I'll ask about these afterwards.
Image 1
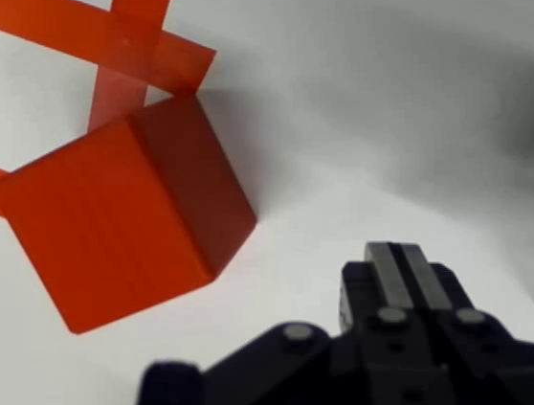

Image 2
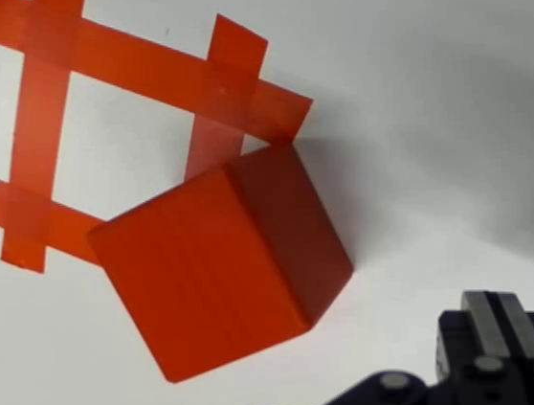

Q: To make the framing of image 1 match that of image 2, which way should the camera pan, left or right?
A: Left
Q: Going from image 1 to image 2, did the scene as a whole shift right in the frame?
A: Yes
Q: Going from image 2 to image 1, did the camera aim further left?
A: No
